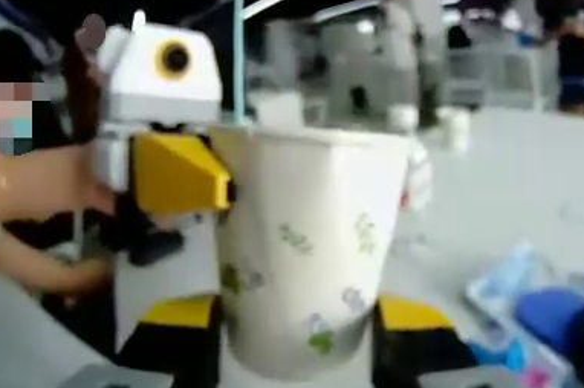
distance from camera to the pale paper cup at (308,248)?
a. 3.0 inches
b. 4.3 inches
a
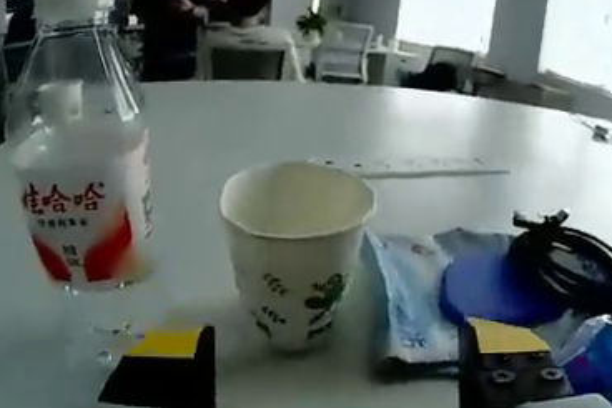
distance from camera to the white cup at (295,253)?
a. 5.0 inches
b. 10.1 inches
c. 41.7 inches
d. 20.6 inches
a
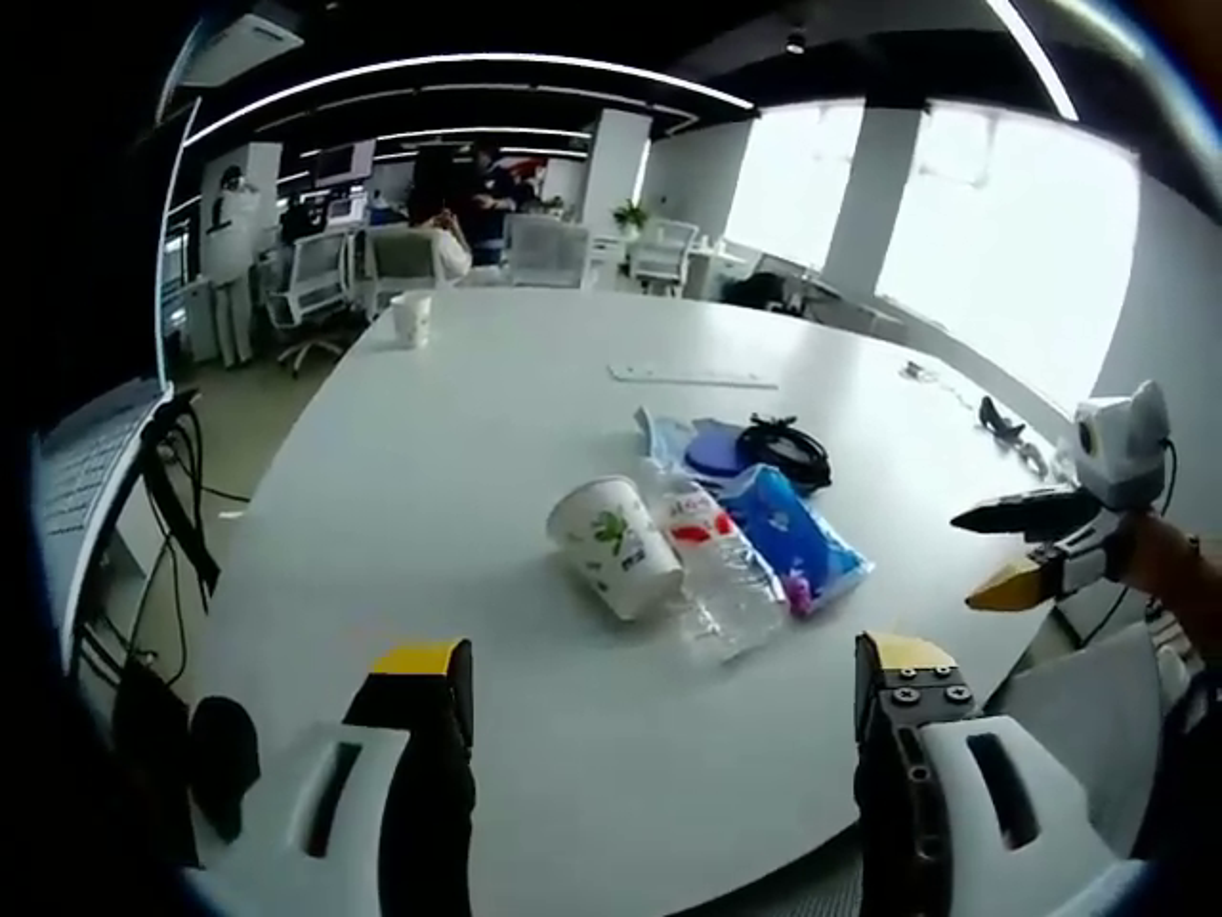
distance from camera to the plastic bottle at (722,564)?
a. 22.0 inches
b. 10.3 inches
b
